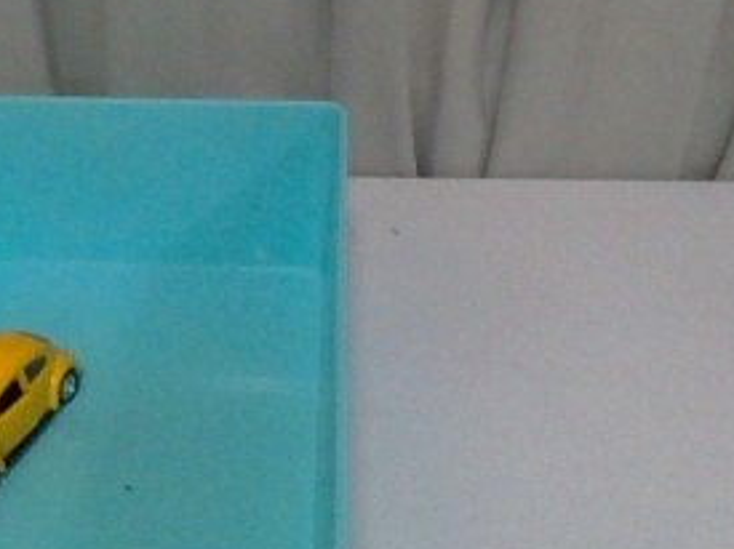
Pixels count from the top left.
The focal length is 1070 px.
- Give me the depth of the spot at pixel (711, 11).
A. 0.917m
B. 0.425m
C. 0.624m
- C
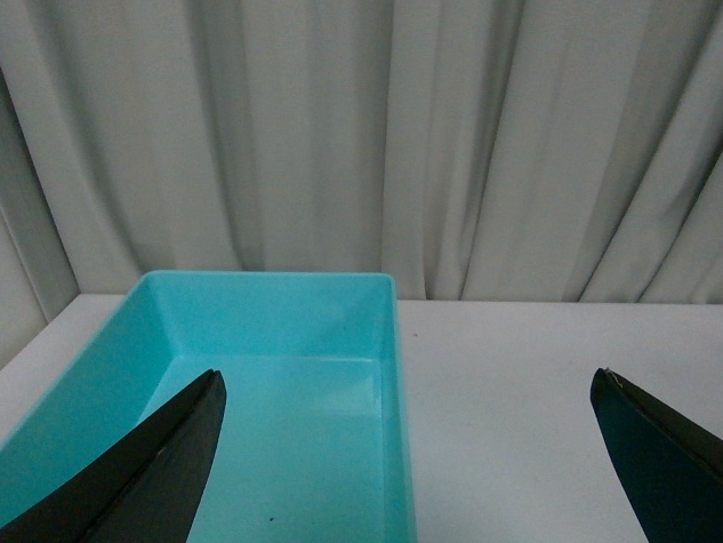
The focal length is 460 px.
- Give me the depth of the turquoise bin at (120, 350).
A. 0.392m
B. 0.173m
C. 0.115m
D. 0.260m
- A
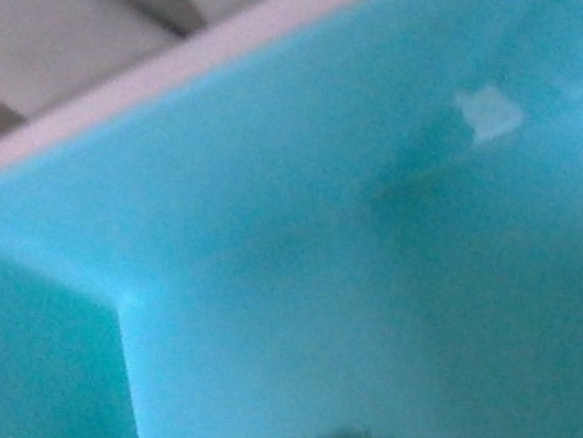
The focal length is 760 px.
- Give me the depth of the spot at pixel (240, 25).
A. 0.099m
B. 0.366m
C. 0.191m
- B
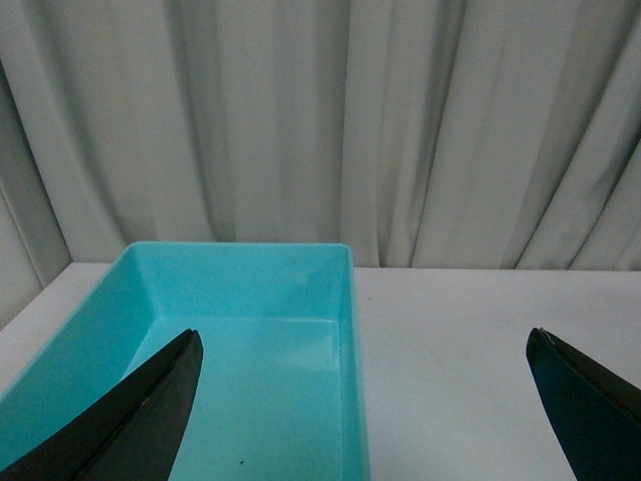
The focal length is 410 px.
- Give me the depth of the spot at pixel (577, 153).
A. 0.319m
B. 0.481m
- B
